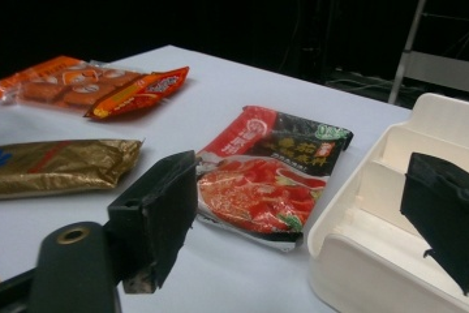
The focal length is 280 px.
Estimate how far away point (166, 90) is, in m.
0.477
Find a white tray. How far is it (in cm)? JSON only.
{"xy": [374, 275], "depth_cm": 15.1}
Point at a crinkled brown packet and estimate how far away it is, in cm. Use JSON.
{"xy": [47, 167], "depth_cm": 28.6}
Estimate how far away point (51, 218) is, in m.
0.268
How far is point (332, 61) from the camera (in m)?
2.311
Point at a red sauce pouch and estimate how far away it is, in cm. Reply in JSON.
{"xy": [267, 161], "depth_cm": 29.9}
